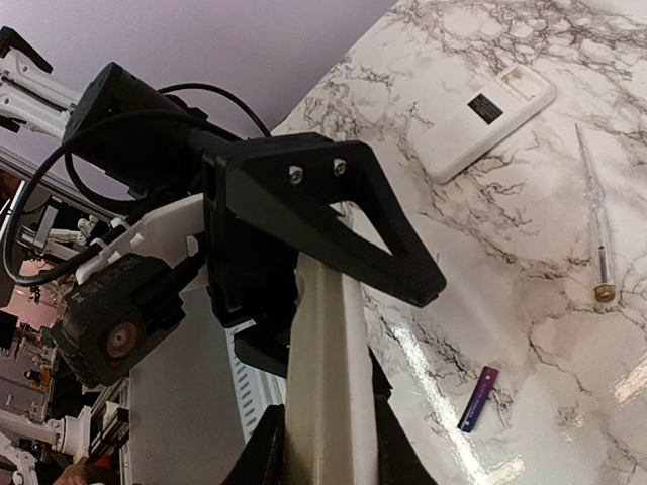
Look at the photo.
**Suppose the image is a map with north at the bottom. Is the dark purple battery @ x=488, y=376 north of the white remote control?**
Yes

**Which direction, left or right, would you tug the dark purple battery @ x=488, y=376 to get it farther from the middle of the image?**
Right

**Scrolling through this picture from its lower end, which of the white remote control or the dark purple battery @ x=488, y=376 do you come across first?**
The dark purple battery

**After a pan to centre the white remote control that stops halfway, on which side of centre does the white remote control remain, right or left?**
Right

